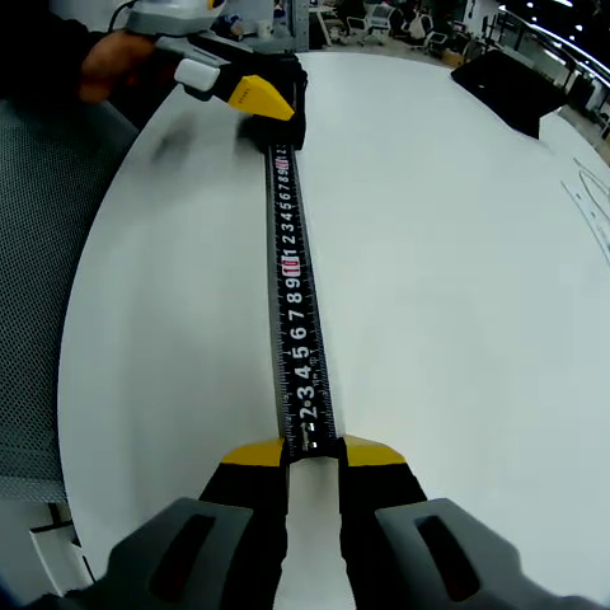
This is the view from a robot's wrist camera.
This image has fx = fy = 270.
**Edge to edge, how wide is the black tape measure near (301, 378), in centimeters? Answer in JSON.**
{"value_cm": 2.3}

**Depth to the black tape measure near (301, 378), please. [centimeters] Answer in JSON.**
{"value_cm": 12.4}

